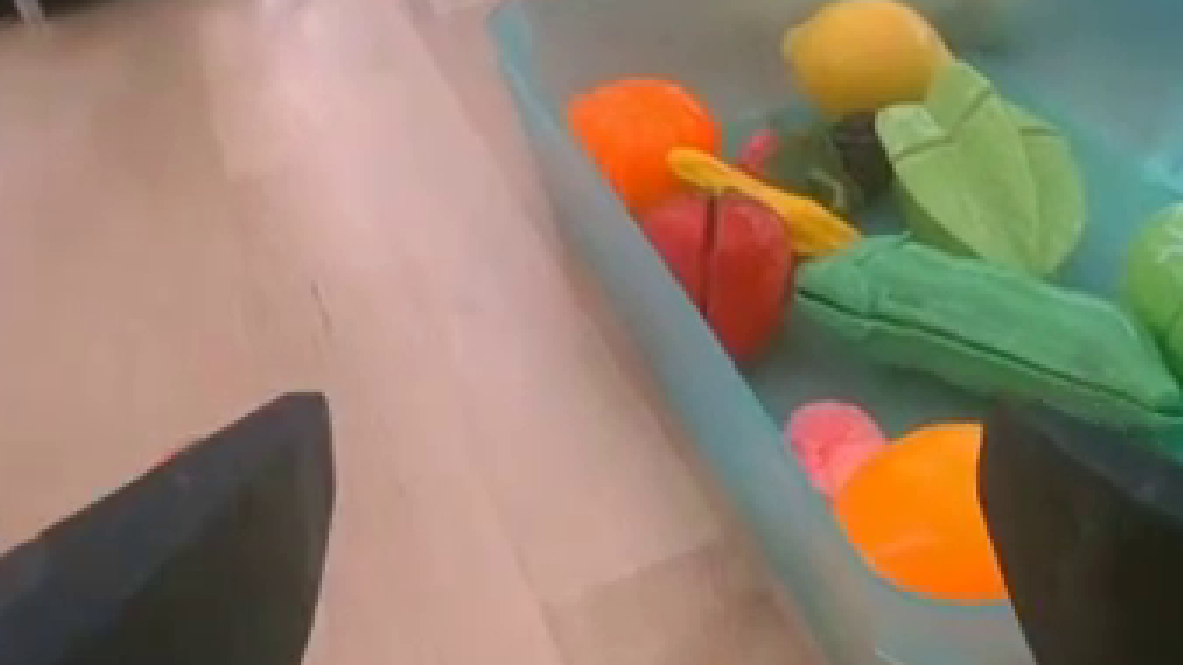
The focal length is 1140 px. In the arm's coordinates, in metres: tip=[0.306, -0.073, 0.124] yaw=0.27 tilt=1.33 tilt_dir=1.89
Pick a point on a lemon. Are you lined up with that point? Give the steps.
Lemon: pixel (866, 50)
Where the gripper would land if it went straight down: below the picture
Gap right in the picture: about 0.072 m
Gap up in the picture: about 0.261 m
Picture right, in the arm's axes = (cos(yaw), sin(yaw)) = (cos(0.27), sin(0.27)) = (0.964, 0.267)
Picture up, in the arm's axes = (-sin(yaw), cos(yaw)) = (-0.267, 0.964)
Move = gap right * picture right + gap up * picture up = 0.072 * (0.964, 0.267) + 0.261 * (-0.267, 0.964) = (0.000, 0.271) m
New position = tip + move = (0.306, -0.073) + (0.000, 0.271) = (0.306, 0.198) m
Length of the move = sqrt(0.000^2 + 0.271^2) = 0.271 m
Lined up (within 0.02 m)? 0.271 >= 0.02, so no
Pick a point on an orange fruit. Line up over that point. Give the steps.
Orange fruit: pixel (904, 505)
Where the gripper would land if it went straight down: below the picture
Gap right in the picture: about 0.039 m
Gap up in the picture: about 0.072 m
Picture right, in the arm's axes = (cos(yaw), sin(yaw)) = (cos(0.27), sin(0.27)) = (0.964, 0.267)
Picture up, in the arm's axes = (-sin(yaw), cos(yaw)) = (-0.267, 0.964)
Move = gap right * picture right + gap up * picture up = 0.039 * (0.964, 0.267) + 0.072 * (-0.267, 0.964) = (0.018, 0.080) m
New position = tip + move = (0.306, -0.073) + (0.018, 0.080) = (0.324, 0.007) m
Length of the move = sqrt(0.018^2 + 0.080^2) = 0.082 m
Lined up to begin with (within 0.02 m)? 0.082 >= 0.02, so no
